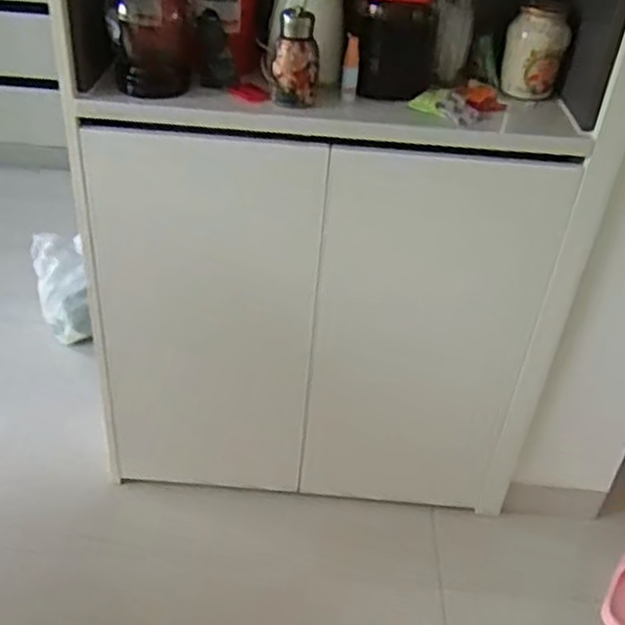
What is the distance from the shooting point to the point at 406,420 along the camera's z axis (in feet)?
5.062

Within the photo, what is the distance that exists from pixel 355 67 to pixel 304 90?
9.4 cm

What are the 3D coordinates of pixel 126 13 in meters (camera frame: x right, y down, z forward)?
(-0.286, -0.460, 1.120)

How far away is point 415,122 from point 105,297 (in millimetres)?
616

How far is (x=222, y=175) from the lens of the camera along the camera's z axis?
122.4 centimetres

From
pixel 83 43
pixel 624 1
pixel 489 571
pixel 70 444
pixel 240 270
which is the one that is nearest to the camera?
pixel 624 1

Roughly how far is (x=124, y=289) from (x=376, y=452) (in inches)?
25.36

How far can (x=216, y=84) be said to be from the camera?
120.1 cm

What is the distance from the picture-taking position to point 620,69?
3.564ft

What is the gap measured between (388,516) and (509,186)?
75.7 cm

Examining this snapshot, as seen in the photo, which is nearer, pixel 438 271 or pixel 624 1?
pixel 624 1

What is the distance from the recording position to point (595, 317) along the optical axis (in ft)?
4.420

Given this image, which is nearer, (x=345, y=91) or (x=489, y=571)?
(x=345, y=91)

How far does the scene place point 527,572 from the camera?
148.7 cm

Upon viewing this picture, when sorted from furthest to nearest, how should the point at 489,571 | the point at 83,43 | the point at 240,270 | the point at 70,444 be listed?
the point at 70,444, the point at 489,571, the point at 240,270, the point at 83,43

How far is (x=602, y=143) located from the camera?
3.724ft

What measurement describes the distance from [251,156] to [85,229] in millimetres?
312

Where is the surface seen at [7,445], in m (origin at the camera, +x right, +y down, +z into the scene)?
(-0.983, 0.429, 2.337)

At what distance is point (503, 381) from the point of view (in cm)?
142.2

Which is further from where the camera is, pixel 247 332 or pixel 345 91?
pixel 247 332

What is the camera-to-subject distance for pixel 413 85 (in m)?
1.230

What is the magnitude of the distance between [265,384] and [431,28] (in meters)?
0.698

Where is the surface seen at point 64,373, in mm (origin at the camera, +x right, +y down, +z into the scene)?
(-854, 208, 2499)
